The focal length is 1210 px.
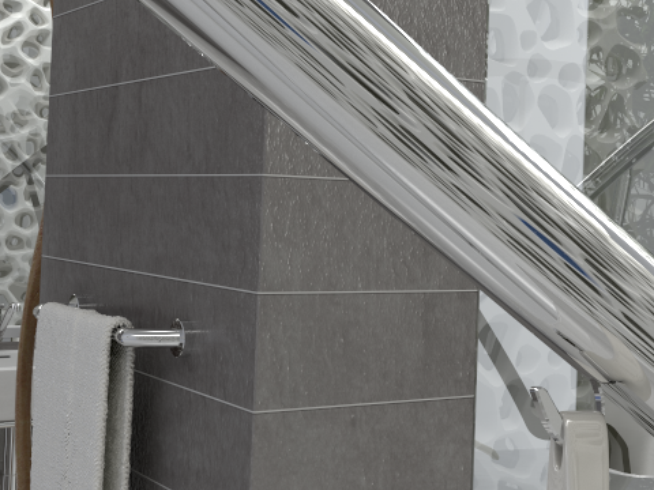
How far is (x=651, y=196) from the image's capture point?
168cm

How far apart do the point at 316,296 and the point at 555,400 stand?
15.7 inches

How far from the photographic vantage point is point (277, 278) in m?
1.39

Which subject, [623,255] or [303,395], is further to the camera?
[303,395]

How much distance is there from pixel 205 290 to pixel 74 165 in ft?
1.75

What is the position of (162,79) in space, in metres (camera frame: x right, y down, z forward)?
(-0.22, -0.22, 1.63)

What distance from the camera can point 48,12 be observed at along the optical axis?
3.69m

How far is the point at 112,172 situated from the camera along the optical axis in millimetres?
1790

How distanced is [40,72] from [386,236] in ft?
8.10

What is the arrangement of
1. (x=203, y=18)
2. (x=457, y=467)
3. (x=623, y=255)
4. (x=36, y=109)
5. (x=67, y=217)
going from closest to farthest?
(x=203, y=18), (x=623, y=255), (x=457, y=467), (x=67, y=217), (x=36, y=109)

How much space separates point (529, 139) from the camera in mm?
1566

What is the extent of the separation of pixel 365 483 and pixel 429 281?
0.83ft

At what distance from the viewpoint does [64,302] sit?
187 cm

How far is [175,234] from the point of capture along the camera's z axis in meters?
1.59

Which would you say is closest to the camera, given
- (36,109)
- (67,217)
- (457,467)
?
(457,467)

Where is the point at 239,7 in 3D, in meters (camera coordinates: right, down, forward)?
(-0.03, -0.09, 0.44)

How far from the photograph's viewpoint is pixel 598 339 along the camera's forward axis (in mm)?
490

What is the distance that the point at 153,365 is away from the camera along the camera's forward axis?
1.64m

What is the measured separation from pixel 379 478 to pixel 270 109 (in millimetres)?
1054

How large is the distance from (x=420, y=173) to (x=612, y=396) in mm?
135

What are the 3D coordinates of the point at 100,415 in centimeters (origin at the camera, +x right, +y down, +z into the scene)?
(-28, 21, 156)

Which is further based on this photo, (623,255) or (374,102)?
(623,255)

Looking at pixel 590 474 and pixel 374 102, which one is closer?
pixel 374 102
